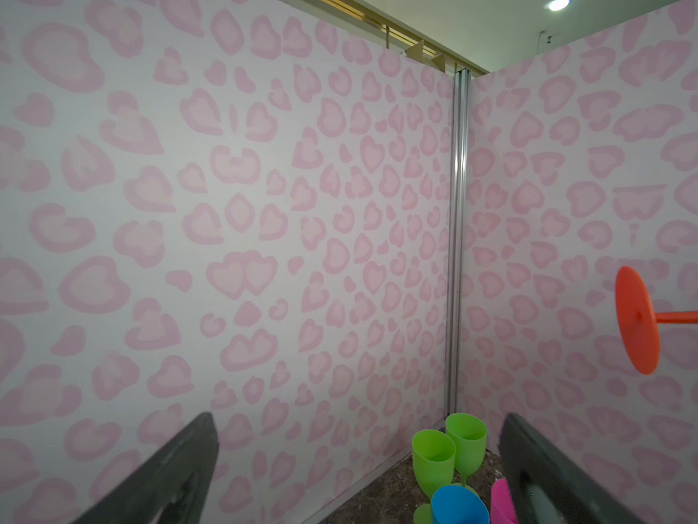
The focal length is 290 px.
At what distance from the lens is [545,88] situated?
26.09 inches

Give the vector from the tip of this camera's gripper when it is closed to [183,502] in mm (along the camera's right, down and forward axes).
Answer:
(-46, 11, -13)

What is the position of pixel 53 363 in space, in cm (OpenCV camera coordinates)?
(-37.2, 11.9, 37.6)

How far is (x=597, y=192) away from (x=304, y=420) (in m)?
0.76

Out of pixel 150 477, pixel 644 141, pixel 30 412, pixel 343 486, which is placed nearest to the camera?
pixel 150 477

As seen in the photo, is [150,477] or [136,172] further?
[136,172]

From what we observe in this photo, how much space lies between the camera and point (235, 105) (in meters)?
0.49

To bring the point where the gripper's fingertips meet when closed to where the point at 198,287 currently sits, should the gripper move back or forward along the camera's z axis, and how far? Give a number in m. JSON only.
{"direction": "forward", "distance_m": 0.379}

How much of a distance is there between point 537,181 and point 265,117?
0.63 meters

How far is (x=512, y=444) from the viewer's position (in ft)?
0.28

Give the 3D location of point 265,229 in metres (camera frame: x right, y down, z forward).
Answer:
(-0.150, -0.054, 0.533)

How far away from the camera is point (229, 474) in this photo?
20.62 inches

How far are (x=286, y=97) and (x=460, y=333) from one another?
29.78 inches

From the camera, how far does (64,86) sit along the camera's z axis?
1.196 ft

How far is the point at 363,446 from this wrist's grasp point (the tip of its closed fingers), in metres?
0.73

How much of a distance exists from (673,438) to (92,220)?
1.05 m

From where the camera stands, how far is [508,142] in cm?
73.3

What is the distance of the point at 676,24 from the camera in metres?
0.50

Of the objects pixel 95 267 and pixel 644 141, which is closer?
pixel 95 267

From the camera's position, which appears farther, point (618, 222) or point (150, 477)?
point (618, 222)

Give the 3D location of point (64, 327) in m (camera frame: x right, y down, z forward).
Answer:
(-0.362, 0.078, 0.381)

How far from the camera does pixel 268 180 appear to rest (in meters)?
0.53

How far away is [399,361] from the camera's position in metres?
0.78

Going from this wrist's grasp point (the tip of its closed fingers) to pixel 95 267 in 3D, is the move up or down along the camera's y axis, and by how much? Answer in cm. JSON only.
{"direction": "up", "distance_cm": 4.5}

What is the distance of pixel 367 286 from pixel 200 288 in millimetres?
352

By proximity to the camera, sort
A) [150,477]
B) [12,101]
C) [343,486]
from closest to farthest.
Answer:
[150,477] → [12,101] → [343,486]

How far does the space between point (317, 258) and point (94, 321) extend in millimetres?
353
